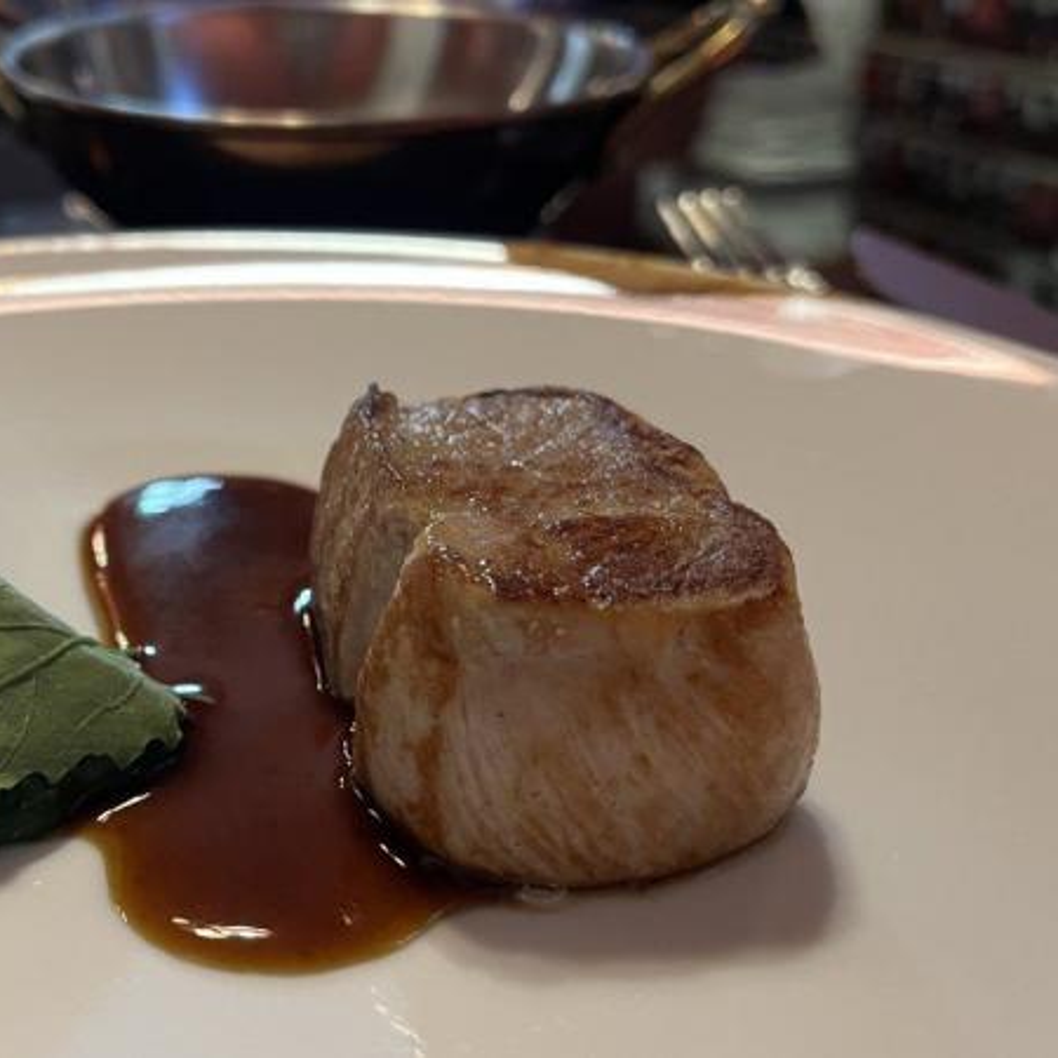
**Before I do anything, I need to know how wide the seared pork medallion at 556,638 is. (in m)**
Approximately 0.058 m.

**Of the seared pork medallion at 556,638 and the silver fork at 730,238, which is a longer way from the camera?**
The silver fork.

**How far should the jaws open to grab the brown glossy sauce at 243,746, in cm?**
Approximately 3.7 cm.

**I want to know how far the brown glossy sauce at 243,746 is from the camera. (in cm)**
Approximately 33.2 cm.

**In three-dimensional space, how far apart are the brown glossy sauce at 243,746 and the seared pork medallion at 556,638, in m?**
Approximately 0.054 m.

